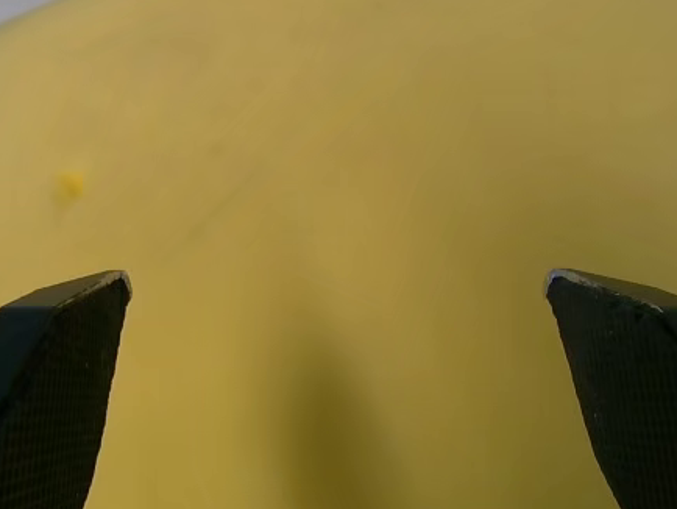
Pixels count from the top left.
The spot at 612,486 lies at roughly 87 millimeters from the camera.
The spot at 425,501 is at a depth of 129 millimeters.
The camera is separated from the spot at 379,330 by 160 millimeters.
Between the spot at 599,344 and the spot at 372,322, the one closer to the camera is the spot at 599,344.
Weighing the spot at 418,495 against the spot at 92,364 for camera distance, the nearer is the spot at 92,364.
The 3D distance between the spot at 599,344 and the spot at 379,330 comes to 76 millimeters.
